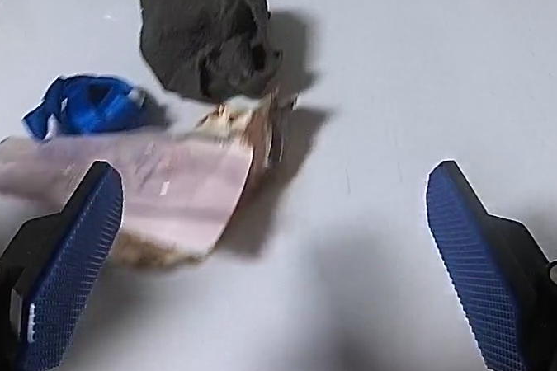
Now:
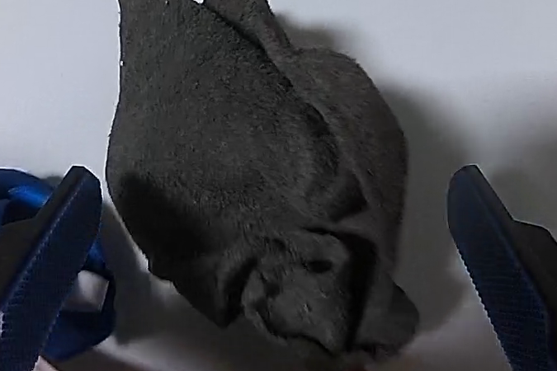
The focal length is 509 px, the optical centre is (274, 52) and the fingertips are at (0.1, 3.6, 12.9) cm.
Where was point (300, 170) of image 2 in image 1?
[221, 3]
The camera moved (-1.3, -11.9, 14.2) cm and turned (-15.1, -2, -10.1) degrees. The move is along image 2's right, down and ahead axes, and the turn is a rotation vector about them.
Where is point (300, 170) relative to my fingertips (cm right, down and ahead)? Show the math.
Match in image 1: (221, 3)
Lens distortion: small
Corrected for the turn = (221, 3) rotated by (15.1, 2, 10.1) degrees = (258, -146)
Parallax in y = -146 - 170 = -316 px
Pixels from centre = -146 - 52 = -198 px
Depth = (focal length * move down - pixels from centre * move ahead) / parallax = (509 * (-11.9) - (-198) * 14.2) / (-316) = (-6057.1 - (-2811.6)) / (-316) = -3245.5 / (-316) = 10.3 cm
Right of the camera = (x - centre x) * depth / focal length = (300 - 274) * 10.3 / 509 = 0.5 cm
Down from the camera = (y - centre y) * depth / focal length = (170 - 52) * 10.3 / 509 = 2.4 cm
From the fingertips = (right, down, depth) - fingertips = (0.5, 2.4, 10.3) - (0.1, 3.6, 12.9) = (0.4, -1.2, -2.6) cm
Between the fingers? no
